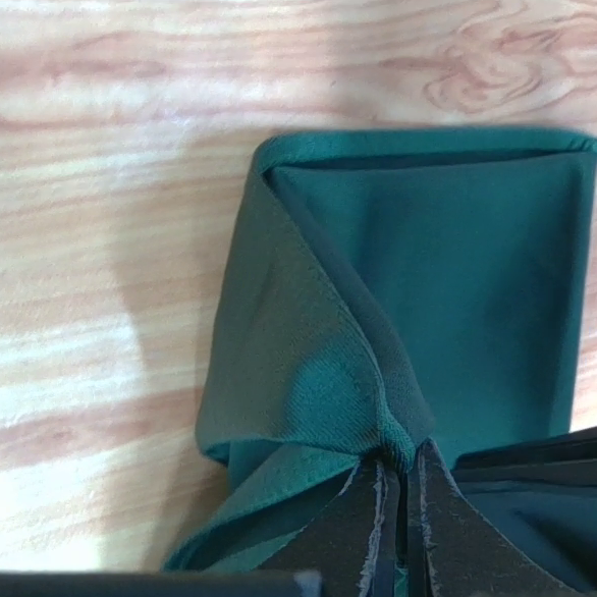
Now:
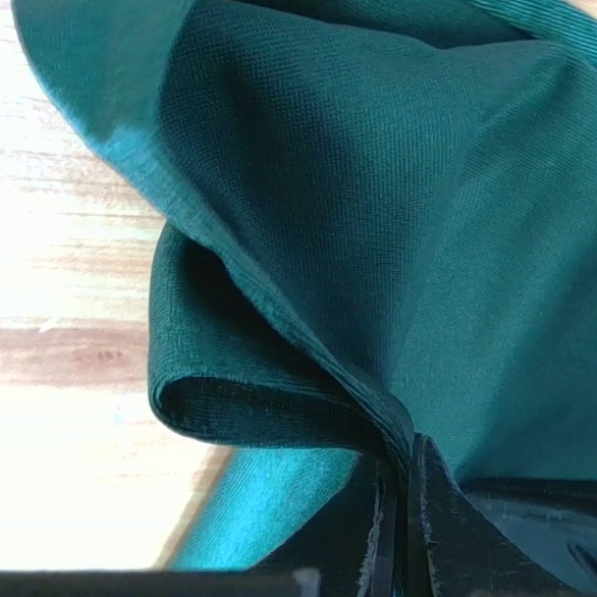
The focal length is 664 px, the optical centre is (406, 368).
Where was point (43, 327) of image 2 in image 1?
[10, 425]
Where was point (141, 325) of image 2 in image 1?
[78, 406]
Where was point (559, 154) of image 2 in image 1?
[343, 224]
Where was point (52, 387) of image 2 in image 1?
[25, 466]
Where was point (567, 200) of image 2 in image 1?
[360, 252]
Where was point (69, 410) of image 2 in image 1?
[41, 480]
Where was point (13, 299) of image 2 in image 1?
out of view
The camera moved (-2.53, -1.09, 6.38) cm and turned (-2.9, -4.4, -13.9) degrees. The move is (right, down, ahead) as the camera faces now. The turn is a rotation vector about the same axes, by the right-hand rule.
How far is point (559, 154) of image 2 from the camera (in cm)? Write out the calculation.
Same point in image 1: (343, 224)
Lens distortion: small
With the camera's turn undone = (343, 224) rotated by (2.9, 4.4, 13.9) degrees = (434, 184)
Shift in x = 434 − 559 = -125 px
Pixels from centre = 434 − 406 = 28 px
Depth = (focal length × move right − pixels from centre × move ahead) / shift = (664 × (-2.53) − 28 × 6.38) / (-125) = (-1679.92 − 178.64) / (-125) = -1858.56 / (-125) = 14.9 cm
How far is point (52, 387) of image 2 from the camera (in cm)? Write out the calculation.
Same point in image 1: (25, 466)
Lens distortion: small
With the camera's turn undone = (25, 466) rotated by (2.9, 4.4, 13.9) degrees = (83, 345)
Shift in y = 345 − 387 = -42 px
Pixels from centre = 345 − 368 = -23 px
Depth = (focal length × move down − pixels from centre × move ahead) / shift = (664 × (-1.09) − (-23) × 6.38) / (-42) = (-723.76 − (-146.74)) / (-42) = -577.02 / (-42) = 13.7 cm
